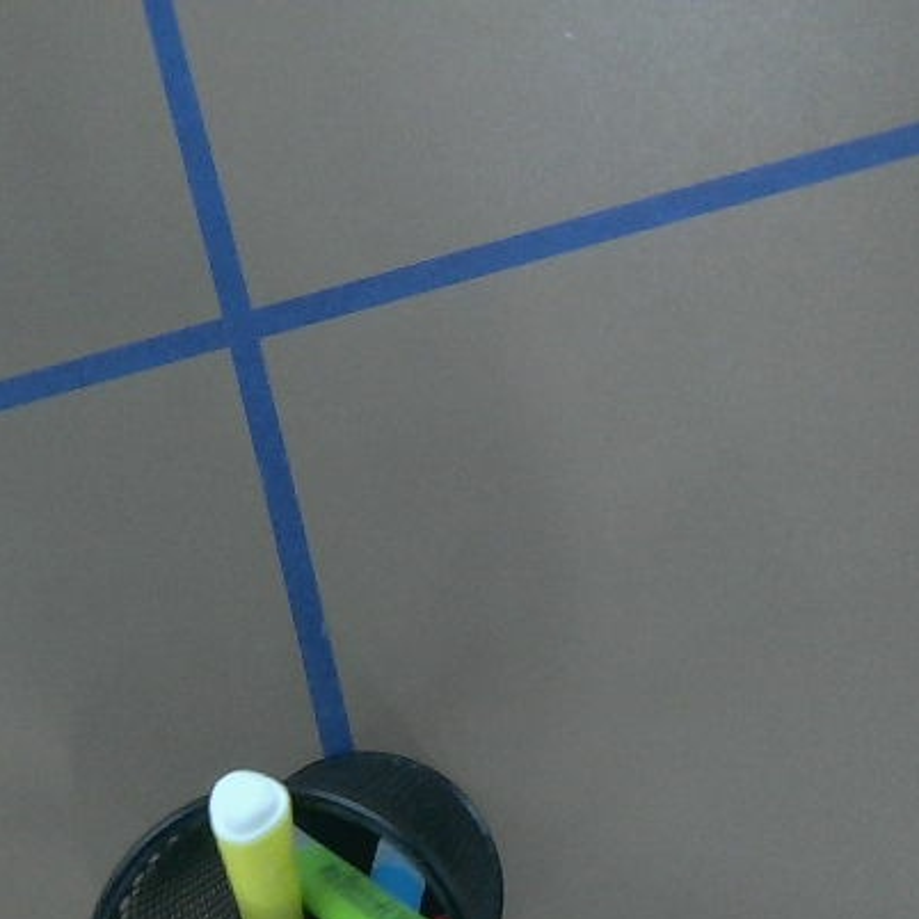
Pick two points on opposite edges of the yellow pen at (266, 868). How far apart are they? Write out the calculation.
True size ≈ 1.5 cm
Endpoints: (226, 876), (296, 863)
Apparent size = √((296 - 226)² + (876 - 863)²) = 71 px
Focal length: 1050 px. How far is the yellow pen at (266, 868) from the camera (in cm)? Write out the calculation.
Depth = focal length · true size / apparent size = 1050 · 1.5 / 71 = 22.2 cm
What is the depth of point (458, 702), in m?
0.323
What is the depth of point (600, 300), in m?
0.329
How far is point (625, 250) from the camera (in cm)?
33.0
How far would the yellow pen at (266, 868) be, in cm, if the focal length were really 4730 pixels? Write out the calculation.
Depth = focal length · true size / apparent size = 4730 · 1.5 / 71 = 99.9 cm
